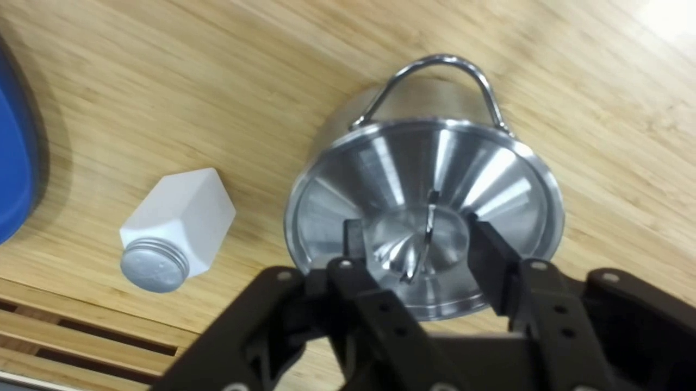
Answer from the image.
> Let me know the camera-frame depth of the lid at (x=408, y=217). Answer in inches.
6.5 in or so.
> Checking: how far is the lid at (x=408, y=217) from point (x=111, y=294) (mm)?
Roughly 276 mm.
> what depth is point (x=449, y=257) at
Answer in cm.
Looks like 17.6 cm.
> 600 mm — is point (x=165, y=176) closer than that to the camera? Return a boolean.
True
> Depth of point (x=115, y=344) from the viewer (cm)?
About 31.6 cm from the camera.
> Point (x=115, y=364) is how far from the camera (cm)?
30.5 cm or so.
